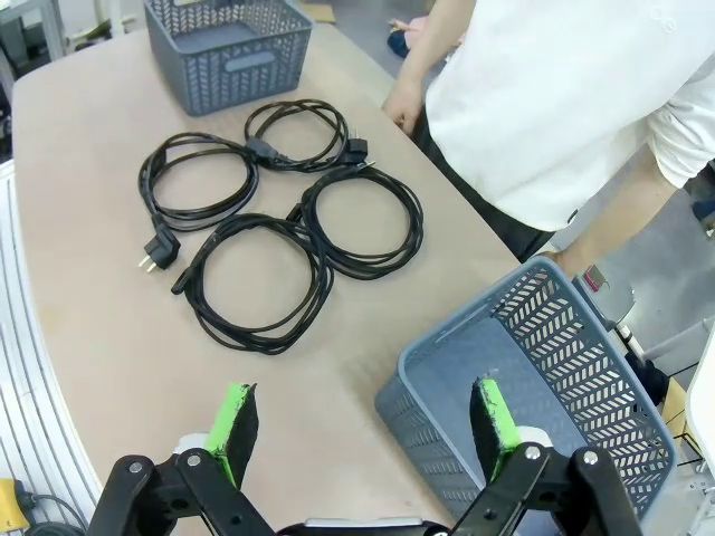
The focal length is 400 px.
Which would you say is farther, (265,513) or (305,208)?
(305,208)

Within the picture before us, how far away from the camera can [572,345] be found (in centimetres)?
41.0

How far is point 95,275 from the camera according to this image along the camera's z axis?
0.413 metres

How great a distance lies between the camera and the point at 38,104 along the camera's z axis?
1.711 feet

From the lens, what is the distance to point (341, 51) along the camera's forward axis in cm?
236.6

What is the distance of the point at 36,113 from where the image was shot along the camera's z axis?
51.1 cm

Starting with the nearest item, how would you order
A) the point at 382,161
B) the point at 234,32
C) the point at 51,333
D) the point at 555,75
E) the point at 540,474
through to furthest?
the point at 540,474 → the point at 51,333 → the point at 555,75 → the point at 382,161 → the point at 234,32

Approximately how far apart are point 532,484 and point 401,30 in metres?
3.125

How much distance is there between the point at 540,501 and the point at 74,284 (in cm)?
50.3

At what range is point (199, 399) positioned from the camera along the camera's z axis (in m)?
0.379

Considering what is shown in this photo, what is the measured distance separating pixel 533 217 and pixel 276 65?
1.536 feet

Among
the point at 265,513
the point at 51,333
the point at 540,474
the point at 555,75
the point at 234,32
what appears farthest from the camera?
the point at 234,32

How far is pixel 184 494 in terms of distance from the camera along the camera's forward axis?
84mm

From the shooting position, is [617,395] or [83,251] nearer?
[617,395]

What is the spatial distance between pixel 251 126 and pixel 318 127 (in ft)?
0.345

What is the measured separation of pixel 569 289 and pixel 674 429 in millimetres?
1352

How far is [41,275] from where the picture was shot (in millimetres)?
395

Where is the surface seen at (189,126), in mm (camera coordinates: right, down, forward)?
(-259, -229, 554)

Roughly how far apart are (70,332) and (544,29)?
0.648m

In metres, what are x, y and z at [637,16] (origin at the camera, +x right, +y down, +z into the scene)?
(0.289, -0.268, 0.278)

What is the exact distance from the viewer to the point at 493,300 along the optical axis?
1.366 ft

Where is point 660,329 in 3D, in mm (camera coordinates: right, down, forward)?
(1681, 302, 1774)
